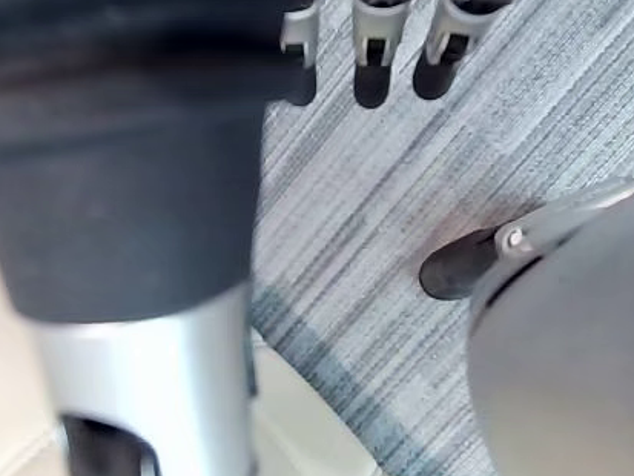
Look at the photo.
which is deeper pixel (x=303, y=125) or pixel (x=554, y=146)
1. pixel (x=554, y=146) 2. pixel (x=303, y=125)

2.

which is deeper pixel (x=317, y=347) or pixel (x=184, y=11)
1. pixel (x=317, y=347) 2. pixel (x=184, y=11)

1.

More than 300mm between the camera and pixel (x=324, y=54)?
1. Yes 2. No

1.

